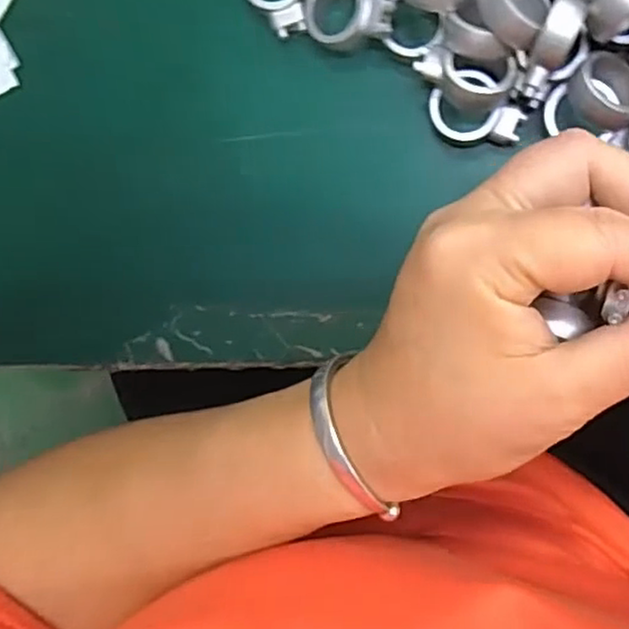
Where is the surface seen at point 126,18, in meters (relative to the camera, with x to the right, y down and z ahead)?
(-0.075, -0.122, 0.274)

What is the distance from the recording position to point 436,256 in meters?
0.17

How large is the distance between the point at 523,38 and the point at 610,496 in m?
0.23

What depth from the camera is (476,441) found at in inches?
6.94

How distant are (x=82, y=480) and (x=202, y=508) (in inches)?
1.93

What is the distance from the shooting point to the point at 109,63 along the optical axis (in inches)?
11.10

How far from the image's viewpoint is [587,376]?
169mm

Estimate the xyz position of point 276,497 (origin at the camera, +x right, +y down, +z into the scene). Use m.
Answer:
(-0.010, 0.054, 0.209)

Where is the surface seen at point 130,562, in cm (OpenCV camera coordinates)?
(-5.7, 7.9, 23.1)

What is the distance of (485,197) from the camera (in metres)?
0.18

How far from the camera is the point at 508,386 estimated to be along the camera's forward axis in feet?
0.55

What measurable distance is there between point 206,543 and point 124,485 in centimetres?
3.7

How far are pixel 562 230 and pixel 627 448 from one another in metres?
0.21

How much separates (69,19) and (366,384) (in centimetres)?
20.2

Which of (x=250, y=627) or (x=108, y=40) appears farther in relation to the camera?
(x=108, y=40)

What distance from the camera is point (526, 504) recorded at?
1.016 feet

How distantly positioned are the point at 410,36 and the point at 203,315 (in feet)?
0.45

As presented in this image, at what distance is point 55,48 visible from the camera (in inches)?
11.18

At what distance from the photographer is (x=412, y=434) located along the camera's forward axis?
181 millimetres
